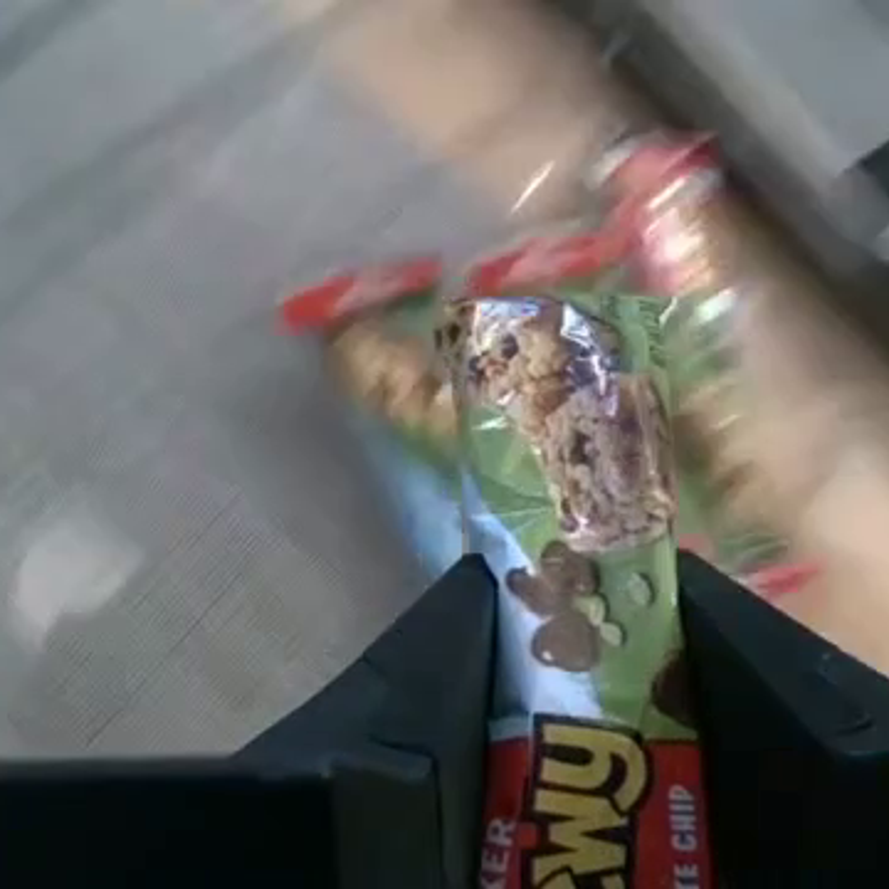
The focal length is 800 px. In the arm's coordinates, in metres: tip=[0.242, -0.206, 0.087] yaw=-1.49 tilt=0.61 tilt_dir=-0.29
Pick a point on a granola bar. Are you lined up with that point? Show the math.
Granola bar: at (561, 458)
Spot straight below the gripper: (572, 581)
Offset right in the image ≈ -0.008 m
Offset up in the image ≈ 0.014 m
Image right, in the arm's axes = (cos(yaw), sin(yaw)) = (cos(-1.49), sin(-1.49)) = (0.081, -0.997)
Image up, in the arm's axes = (-sin(yaw), cos(yaw)) = (0.997, 0.081)
Move = offset right × image right + offset up × image up = -0.008 × (0.081, -0.997) + 0.014 × (0.997, 0.081) = (0.013, 0.009) m
Goal = tip + move = (0.242, -0.206) + (0.013, 0.009) = (0.255, -0.197) m
Distance to move = √(0.013² + 0.009²) = 0.016 m
Lined up (within 0.02 m)? 0.016 < 0.02, so yes
